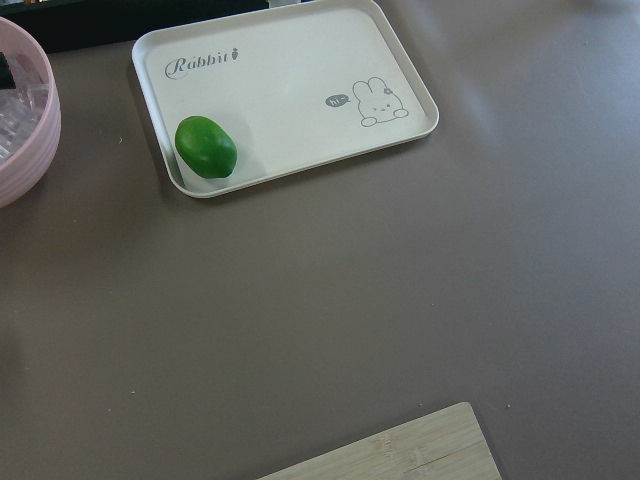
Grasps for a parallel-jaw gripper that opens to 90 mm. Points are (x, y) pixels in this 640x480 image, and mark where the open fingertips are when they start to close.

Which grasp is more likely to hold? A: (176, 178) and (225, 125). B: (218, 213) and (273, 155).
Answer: A

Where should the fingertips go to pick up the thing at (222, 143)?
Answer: [[174, 129], [243, 169]]

